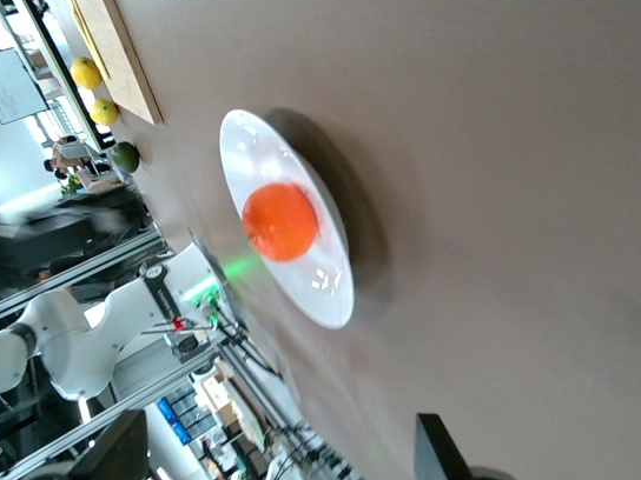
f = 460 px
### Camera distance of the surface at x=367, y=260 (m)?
0.393 meters

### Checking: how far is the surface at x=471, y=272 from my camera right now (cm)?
28.3 centimeters

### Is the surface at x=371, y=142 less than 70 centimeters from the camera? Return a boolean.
true

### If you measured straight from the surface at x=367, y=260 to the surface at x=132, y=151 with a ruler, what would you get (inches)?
38.5 inches

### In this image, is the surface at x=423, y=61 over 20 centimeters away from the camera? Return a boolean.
true

